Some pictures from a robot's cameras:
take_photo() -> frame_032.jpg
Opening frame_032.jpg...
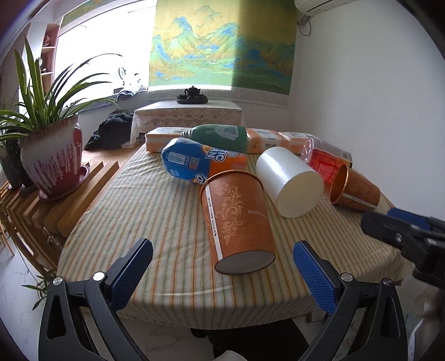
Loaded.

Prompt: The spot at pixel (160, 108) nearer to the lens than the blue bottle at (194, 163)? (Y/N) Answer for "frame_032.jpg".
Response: N

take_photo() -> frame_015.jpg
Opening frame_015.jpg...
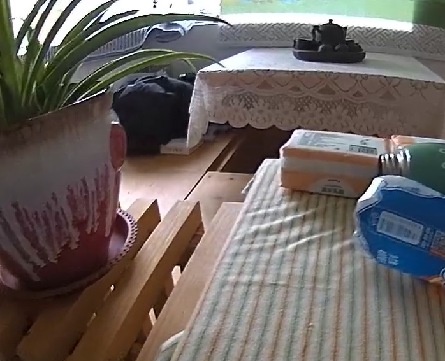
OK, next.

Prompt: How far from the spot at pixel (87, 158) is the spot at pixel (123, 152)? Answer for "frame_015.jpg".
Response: 5 cm

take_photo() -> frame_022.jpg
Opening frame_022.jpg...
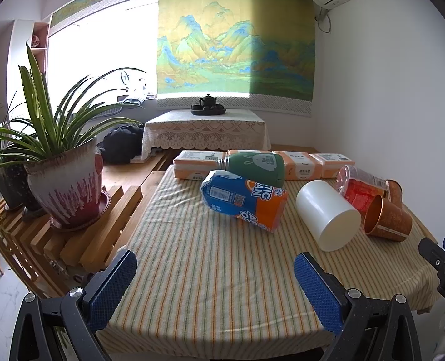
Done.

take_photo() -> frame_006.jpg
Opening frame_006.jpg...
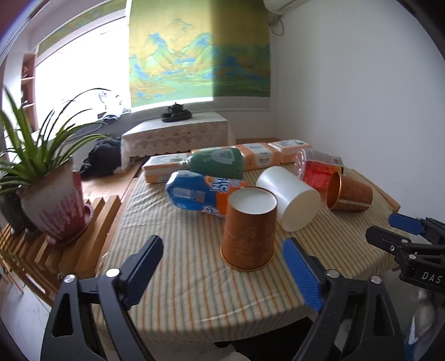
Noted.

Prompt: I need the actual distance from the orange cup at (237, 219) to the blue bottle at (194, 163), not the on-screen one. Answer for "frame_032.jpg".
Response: 13 cm

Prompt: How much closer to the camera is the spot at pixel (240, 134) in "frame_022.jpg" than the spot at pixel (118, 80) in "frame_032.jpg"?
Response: 28 cm

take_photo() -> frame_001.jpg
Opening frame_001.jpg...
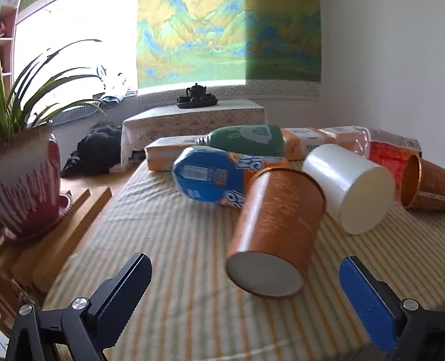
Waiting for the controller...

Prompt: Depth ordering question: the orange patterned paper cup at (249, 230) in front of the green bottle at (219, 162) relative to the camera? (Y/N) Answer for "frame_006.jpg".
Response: Y

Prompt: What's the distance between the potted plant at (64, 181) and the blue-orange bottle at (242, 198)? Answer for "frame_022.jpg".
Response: 27 cm

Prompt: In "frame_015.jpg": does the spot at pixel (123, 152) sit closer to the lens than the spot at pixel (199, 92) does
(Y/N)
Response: Y

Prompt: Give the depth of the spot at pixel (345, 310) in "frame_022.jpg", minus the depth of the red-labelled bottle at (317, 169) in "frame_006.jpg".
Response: -24 cm

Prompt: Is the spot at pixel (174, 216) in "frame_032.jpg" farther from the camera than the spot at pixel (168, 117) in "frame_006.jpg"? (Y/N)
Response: N

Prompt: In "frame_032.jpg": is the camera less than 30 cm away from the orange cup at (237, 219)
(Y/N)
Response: Y

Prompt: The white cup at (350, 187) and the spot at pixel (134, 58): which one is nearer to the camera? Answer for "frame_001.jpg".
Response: the white cup at (350, 187)

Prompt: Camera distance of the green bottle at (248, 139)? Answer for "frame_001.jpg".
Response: 30 cm

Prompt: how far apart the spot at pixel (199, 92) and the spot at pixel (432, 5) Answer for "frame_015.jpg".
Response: 108 cm

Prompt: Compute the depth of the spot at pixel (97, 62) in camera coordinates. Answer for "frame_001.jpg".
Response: 153 cm

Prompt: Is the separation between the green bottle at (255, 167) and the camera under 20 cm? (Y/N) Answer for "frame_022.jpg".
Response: N

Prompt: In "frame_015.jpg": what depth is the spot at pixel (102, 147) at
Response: 28 cm

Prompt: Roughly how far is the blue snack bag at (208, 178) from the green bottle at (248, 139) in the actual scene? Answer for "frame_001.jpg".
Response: 10 cm

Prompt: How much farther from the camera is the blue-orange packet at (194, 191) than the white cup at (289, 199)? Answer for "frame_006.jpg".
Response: 4 cm

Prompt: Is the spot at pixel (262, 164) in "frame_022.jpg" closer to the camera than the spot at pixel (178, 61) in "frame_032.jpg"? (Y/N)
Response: Y

